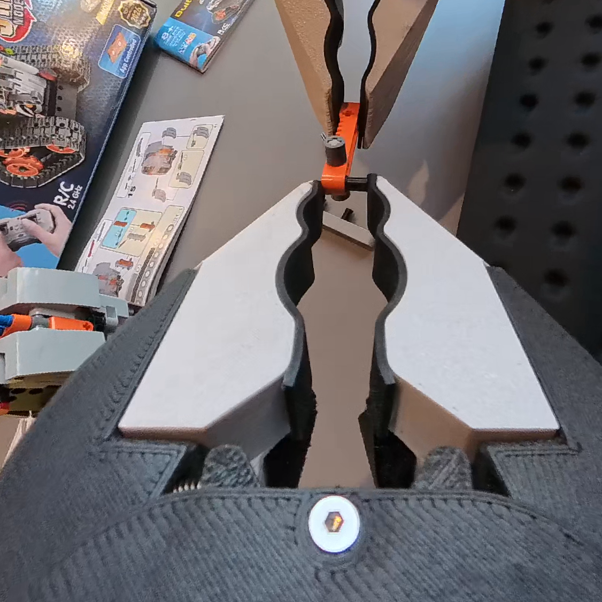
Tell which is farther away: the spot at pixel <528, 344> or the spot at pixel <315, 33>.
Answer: spot at pixel <315, 33>
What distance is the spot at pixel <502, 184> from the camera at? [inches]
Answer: 7.4
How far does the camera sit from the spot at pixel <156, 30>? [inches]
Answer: 18.8
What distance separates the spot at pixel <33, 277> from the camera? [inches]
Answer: 9.9
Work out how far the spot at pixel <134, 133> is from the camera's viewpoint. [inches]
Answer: 17.6
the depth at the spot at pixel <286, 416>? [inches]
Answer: 3.1
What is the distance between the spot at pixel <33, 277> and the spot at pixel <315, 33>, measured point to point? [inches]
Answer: 7.9
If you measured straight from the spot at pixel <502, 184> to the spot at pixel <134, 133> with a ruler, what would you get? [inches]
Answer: 15.5
